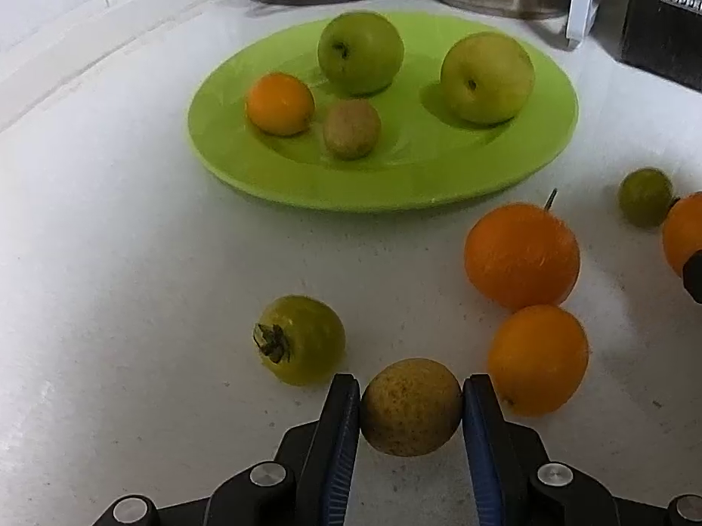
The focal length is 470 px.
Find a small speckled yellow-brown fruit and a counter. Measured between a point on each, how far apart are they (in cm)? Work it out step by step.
Small speckled yellow-brown fruit: pixel (410, 407), depth ≈ 11.1 cm
Counter: pixel (38, 362), depth ≈ 15.2 cm
Offset across the image ≈ 16.2 cm
Depth offset = 15.2 - 11.1 = 4.1 cm
Straight-line distance = √(offset across the image² + depth offset²) = √(16.2² + 4.1²) = 16.7 cm
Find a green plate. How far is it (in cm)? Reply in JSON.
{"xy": [235, 150], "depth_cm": 21.0}
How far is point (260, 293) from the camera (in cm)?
17.8
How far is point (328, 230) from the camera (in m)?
0.199
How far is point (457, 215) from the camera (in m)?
0.205
